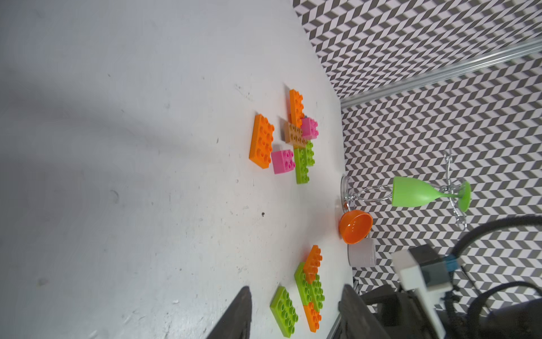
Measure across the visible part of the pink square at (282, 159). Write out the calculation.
Physical size ≈ 3.3 cm
Edges: (281, 150), (285, 172)
Size in pixels = sqrt((285 - 281)^2 + (172 - 150)^2) = 22 px
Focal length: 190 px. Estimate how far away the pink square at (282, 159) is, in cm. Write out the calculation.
Depth = focal length * physical size / size in pixels = 190 * 3.3 / 22 = 28.5 cm
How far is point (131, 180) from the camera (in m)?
0.132
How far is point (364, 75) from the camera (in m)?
0.709
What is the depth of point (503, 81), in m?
0.633
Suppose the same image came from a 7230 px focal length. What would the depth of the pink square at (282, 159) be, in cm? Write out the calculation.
Depth = focal length * physical size / size in pixels = 7230 * 3.3 / 22 = 1084.5 cm
